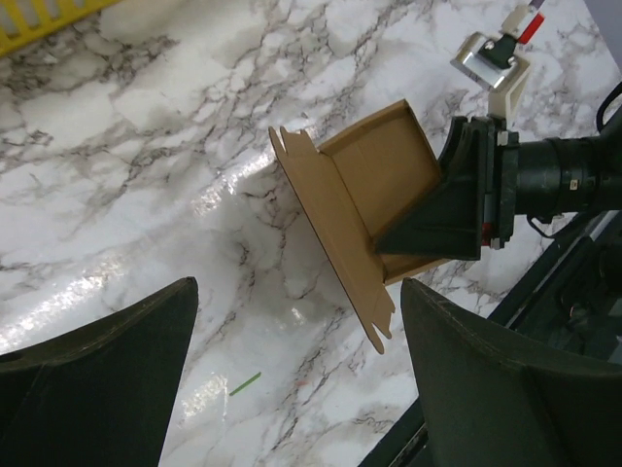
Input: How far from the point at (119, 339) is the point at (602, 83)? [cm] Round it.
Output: About 68 cm apart.
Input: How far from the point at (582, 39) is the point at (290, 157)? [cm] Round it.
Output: About 53 cm apart.
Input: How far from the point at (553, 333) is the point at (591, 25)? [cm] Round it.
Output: About 44 cm apart.
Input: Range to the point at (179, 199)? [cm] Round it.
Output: Roughly 29 cm.
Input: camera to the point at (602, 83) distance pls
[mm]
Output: About 530 mm from the camera.
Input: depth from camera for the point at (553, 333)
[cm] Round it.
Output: Roughly 43 cm from the viewpoint.
